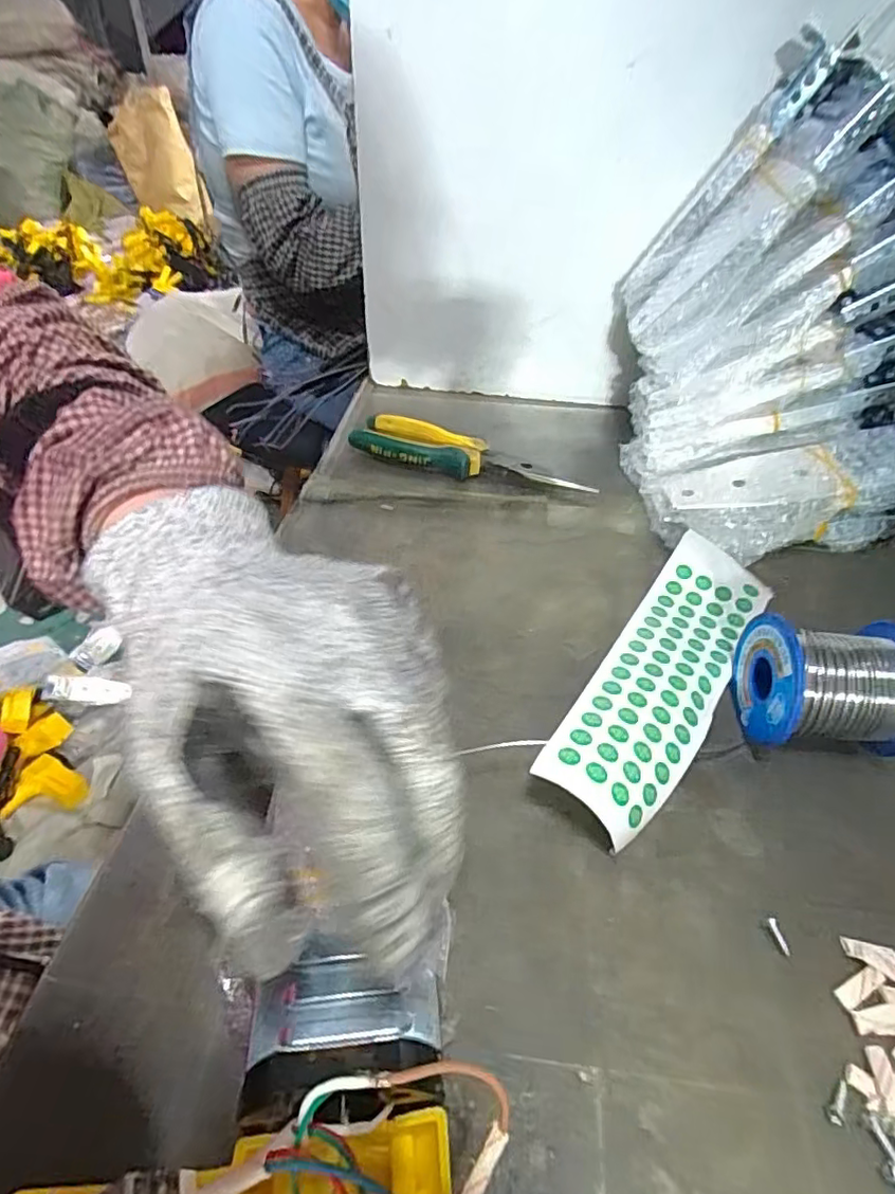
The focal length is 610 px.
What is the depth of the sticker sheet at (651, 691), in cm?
32.3
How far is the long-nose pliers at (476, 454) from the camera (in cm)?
48.7
